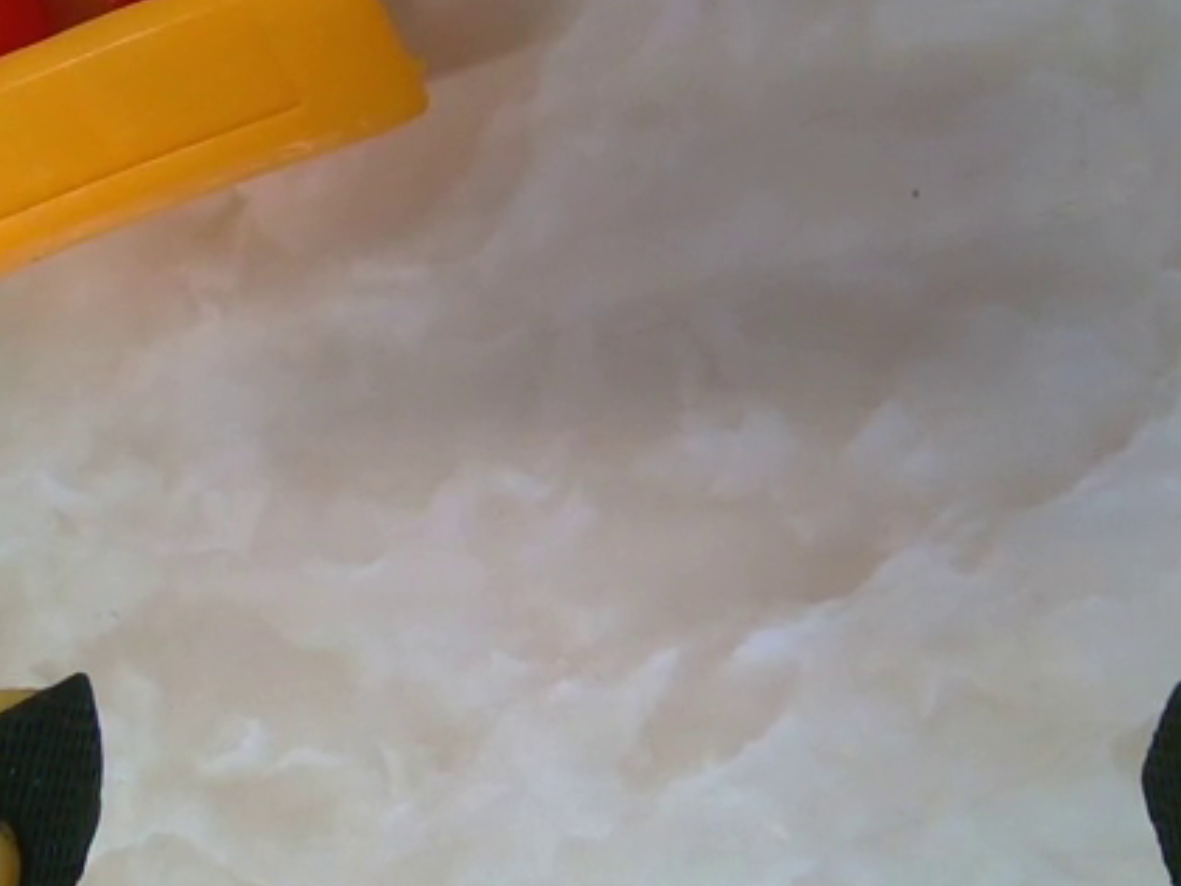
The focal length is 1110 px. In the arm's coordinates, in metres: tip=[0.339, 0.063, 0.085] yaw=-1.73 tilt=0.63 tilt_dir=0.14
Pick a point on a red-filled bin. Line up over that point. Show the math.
Red-filled bin: at (79, 107)
Going straight down, the gripper lands at: (720, 634)
Offset right in the picture ≈ -0.081 m
Offset up in the picture ≈ 0.073 m
Picture right, in the arm's axes = (cos(yaw), sin(yaw)) = (cos(-1.73), sin(-1.73)) = (-0.159, -0.987)
Picture up, in the arm's axes = (-sin(yaw), cos(yaw)) = (0.987, -0.159)
Move = offset right * picture right + offset up * picture up = -0.081 * (-0.159, -0.987) + 0.073 * (0.987, -0.159) = (0.085, 0.068) m
Target = tip + move = (0.339, 0.063) + (0.085, 0.068) = (0.424, 0.131) m
Length of the move = sqrt(0.085^2 + 0.068^2) = 0.109 m
Lined up already (within 0.02 m)? 0.109 >= 0.02, so no
